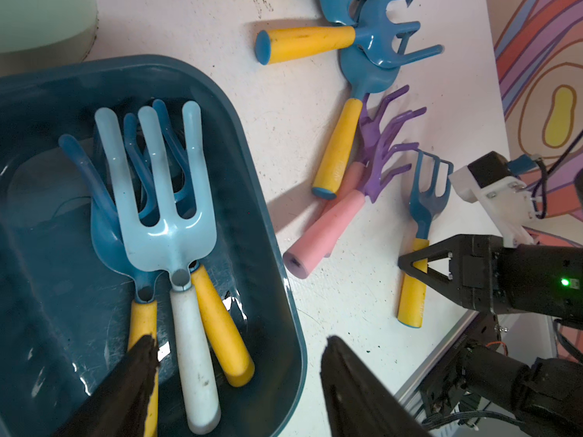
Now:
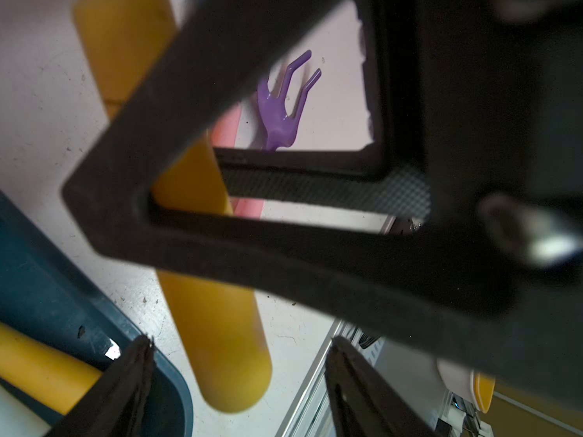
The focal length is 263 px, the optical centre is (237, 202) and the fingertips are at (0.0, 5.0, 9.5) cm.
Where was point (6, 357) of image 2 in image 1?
[202, 287]
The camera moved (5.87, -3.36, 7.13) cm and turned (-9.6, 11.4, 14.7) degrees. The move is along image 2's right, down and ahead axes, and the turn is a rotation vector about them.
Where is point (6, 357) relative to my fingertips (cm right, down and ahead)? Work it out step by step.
Match in image 1: (202, 287)
Lens distortion: small
With the camera's turn undone = (202, 287) rotated by (9.6, -11.4, -14.7) degrees = (167, 256)
Shift in x = 167 - 6 = 161 px
Pixels from centre = 167 - 237 = -70 px
Depth = (focal length × move right - pixels from centre × move ahead) / shift = (263 × 5.87 - (-70) × 7.13) / 161 = (1543.81 - (-499.1)) / 161 = 2042.91 / 161 = 12.7 cm
Right of the camera ≈ -11.2 cm
Down from the camera ≈ 7.0 cm
From the fingertips = (right, down, depth) - fingertips = (-11.2, 7.0, 12.7) - (0.0, 5.0, 9.5) = (-11.2, 2.0, 3.2) cm
Is that point where the fingertips would close? no
